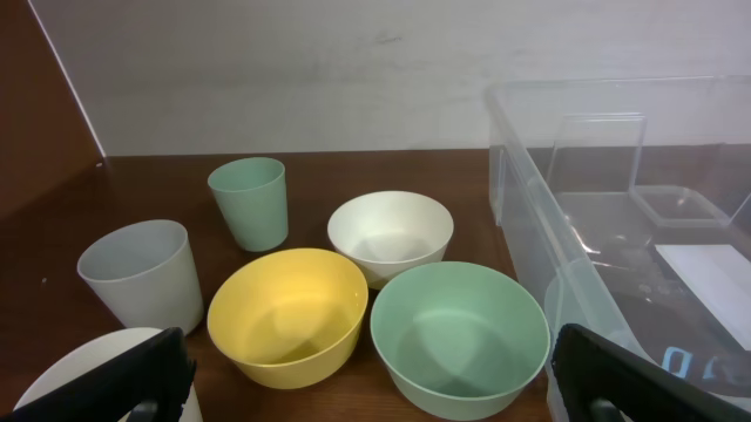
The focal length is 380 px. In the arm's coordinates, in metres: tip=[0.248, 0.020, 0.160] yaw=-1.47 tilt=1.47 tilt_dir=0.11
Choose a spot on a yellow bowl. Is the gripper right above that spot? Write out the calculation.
Yellow bowl: pixel (290, 303)
Spot straight below the gripper: below the picture
Error right in the picture ≈ -0.080 m
Error up in the picture ≈ 0.165 m
Picture right, in the arm's axes = (cos(yaw), sin(yaw)) = (cos(-1.47), sin(-1.47)) = (0.101, -0.995)
Picture up, in the arm's axes = (-sin(yaw), cos(yaw)) = (0.995, 0.101)
Move = error right * picture right + error up * picture up = -0.080 * (0.101, -0.995) + 0.165 * (0.995, 0.101) = (0.156, 0.096) m
New position = tip + move = (0.248, 0.020) + (0.156, 0.096) = (0.404, 0.116) m
Distance to move = sqrt(0.156^2 + 0.096^2) = 0.183 m
Lined up (within 0.02 m)? 0.183 >= 0.02, so no
